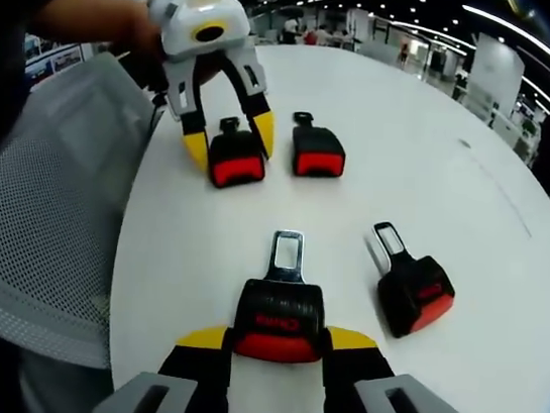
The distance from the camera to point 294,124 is 305 mm.
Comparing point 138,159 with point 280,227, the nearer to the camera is point 280,227.
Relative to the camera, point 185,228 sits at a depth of 180 mm.
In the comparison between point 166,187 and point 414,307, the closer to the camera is point 414,307.
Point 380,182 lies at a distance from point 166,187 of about 242 mm.
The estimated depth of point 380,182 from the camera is 224 mm.
